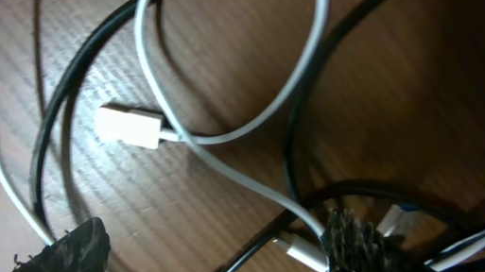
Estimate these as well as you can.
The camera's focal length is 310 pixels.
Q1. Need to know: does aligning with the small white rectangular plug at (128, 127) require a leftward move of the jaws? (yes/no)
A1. Yes.

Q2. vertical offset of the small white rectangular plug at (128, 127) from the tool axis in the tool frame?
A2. Up 0.9 inches.

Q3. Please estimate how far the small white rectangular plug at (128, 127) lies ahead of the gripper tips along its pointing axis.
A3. ~1.7 inches.

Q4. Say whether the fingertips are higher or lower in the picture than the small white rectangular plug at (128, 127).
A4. Lower.

